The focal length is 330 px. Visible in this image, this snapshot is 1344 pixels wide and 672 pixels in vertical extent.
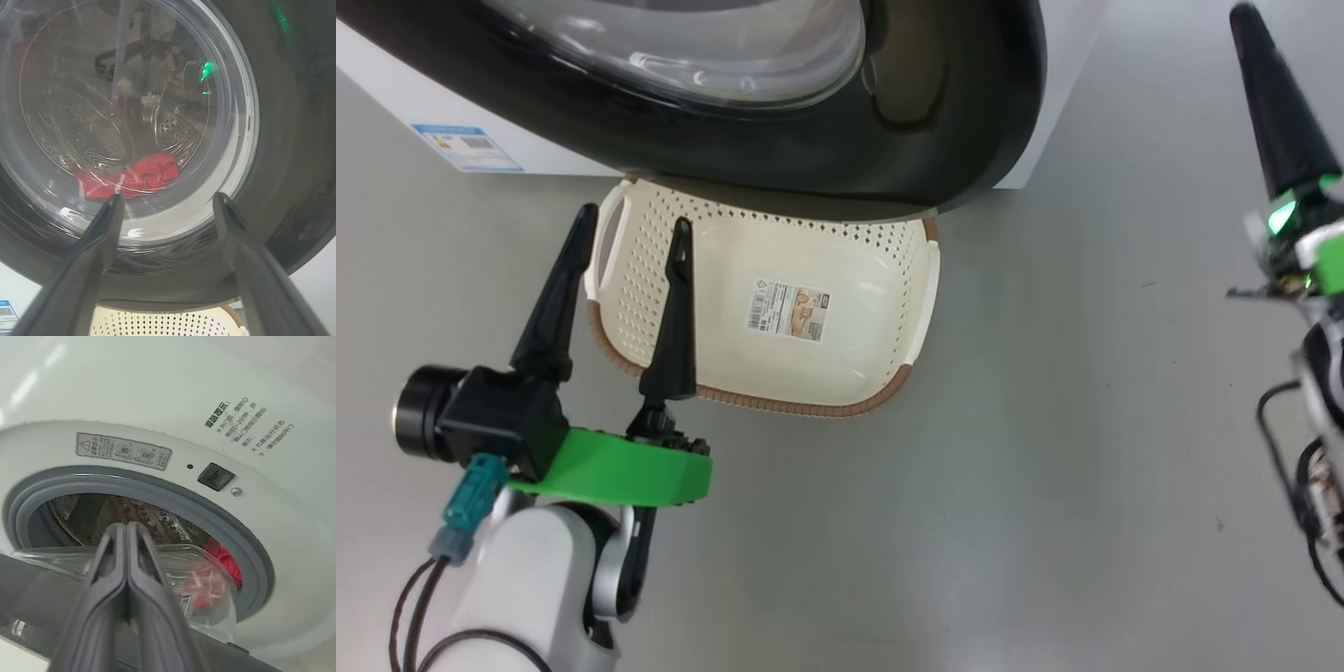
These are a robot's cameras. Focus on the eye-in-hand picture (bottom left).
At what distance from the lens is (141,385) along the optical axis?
19.2 centimetres

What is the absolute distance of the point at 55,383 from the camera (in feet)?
0.668

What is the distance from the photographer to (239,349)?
16.7 centimetres

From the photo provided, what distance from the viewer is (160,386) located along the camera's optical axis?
0.191 metres

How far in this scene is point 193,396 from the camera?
191mm

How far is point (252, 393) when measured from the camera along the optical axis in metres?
0.183

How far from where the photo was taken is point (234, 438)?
0.685ft

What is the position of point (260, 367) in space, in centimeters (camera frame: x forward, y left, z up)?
(17.1, -4.7, 6.9)

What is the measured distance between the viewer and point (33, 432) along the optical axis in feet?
0.842

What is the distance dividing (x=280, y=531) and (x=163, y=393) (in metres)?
0.148

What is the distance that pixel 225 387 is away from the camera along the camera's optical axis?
0.183 meters

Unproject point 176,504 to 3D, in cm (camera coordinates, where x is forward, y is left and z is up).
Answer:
(27.1, -0.6, 0.0)

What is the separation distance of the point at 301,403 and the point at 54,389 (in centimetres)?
14.9

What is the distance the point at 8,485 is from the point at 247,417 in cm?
24.5

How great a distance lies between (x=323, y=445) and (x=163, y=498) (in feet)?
0.389

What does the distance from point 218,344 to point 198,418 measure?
0.153 ft

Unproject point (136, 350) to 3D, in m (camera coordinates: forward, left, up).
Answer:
(0.176, 0.017, 0.085)
